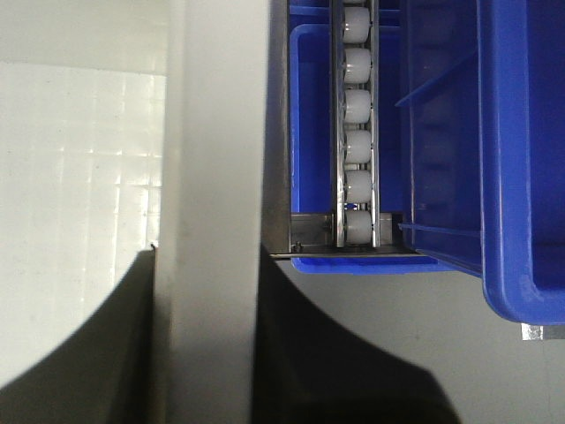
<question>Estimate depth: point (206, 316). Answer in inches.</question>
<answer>3.2</answer>
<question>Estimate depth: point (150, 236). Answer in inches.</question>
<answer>13.1</answer>
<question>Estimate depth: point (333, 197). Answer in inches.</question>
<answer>15.2</answer>
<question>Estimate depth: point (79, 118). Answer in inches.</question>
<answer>10.3</answer>
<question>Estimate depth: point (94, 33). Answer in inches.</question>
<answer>10.4</answer>
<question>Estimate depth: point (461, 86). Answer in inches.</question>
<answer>10.1</answer>
